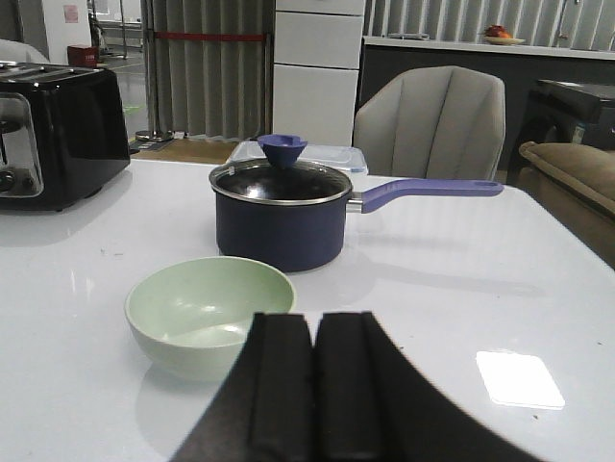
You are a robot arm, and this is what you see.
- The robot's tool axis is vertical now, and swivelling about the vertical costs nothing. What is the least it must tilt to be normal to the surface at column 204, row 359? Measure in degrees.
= 78
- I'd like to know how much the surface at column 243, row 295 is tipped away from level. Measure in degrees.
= 73
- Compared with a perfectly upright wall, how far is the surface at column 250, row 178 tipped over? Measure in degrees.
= 73
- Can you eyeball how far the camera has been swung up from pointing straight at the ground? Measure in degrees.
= 66
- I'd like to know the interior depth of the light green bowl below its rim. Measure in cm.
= 5.4
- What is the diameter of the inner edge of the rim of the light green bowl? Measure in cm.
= 13.2
